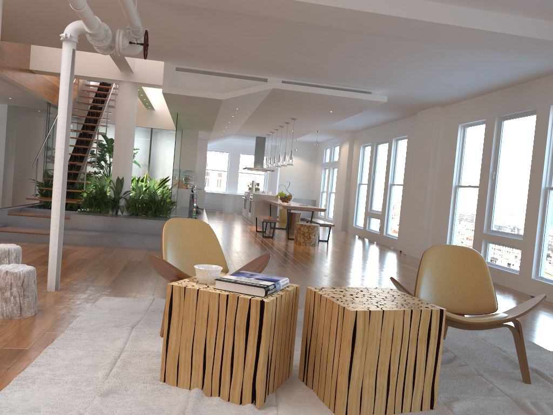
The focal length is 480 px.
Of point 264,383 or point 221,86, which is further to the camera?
point 221,86

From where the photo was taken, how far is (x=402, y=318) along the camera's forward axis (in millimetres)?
2301

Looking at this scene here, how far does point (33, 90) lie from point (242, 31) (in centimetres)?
451

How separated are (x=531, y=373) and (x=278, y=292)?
1.83 metres

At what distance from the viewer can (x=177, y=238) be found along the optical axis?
12.3ft

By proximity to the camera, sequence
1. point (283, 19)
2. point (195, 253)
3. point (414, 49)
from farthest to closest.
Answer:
point (414, 49), point (283, 19), point (195, 253)

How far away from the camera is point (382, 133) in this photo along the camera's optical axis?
36.4 feet

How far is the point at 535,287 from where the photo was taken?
582cm

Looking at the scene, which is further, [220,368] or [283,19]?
[283,19]

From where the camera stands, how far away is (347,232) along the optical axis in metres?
12.9

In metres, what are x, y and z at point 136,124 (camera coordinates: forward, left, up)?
(12.06, 3.53, 2.10)

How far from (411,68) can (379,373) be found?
15.6ft

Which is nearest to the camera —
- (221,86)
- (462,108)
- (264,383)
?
(264,383)

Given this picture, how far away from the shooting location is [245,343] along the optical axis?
2.27 metres

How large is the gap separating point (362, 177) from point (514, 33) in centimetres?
819

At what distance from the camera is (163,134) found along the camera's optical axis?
12277 mm

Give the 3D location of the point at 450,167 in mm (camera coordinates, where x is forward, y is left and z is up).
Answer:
(8018, -2907, 665)

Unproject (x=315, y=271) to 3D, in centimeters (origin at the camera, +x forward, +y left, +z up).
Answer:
(626, -51, -84)

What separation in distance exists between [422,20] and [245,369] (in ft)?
11.2

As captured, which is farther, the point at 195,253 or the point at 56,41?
the point at 56,41

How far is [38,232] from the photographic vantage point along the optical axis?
673cm

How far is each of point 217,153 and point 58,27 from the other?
11377 mm

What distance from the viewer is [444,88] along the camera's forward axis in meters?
7.01
